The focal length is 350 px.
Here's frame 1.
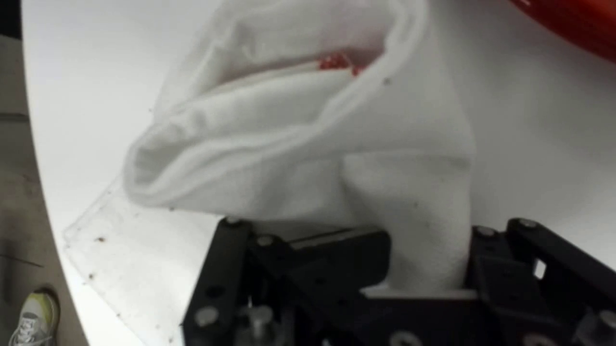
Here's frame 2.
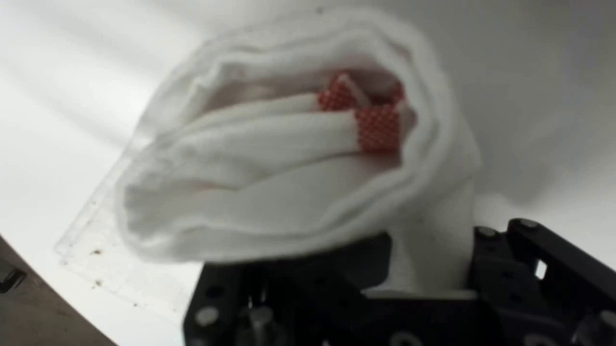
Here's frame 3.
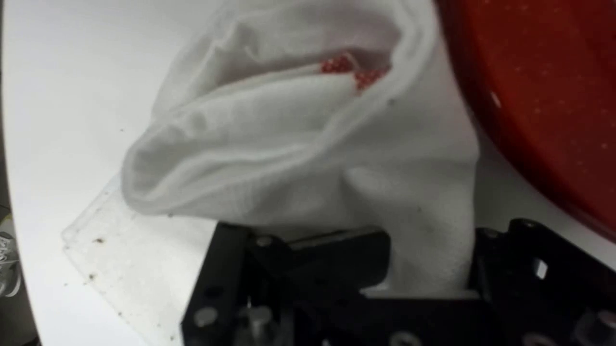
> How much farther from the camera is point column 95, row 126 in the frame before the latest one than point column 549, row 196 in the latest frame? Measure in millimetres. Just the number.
21
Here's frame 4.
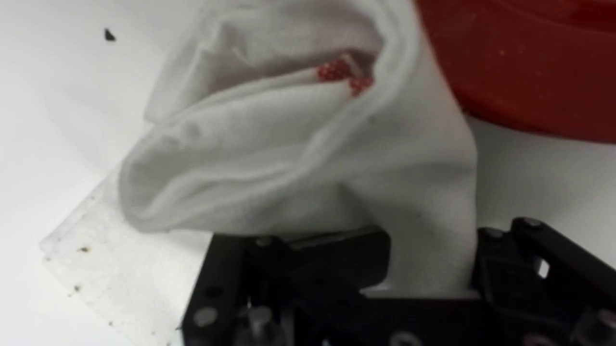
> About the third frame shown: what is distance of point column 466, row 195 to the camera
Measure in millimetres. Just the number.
129
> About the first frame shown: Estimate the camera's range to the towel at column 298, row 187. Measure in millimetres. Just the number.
135
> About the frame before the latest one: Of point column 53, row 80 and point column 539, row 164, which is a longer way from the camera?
point column 53, row 80
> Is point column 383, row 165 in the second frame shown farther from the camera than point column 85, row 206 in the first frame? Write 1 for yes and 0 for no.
0
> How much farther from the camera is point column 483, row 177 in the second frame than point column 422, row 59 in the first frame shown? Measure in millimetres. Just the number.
35
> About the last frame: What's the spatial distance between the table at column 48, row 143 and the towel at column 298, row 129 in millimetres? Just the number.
125
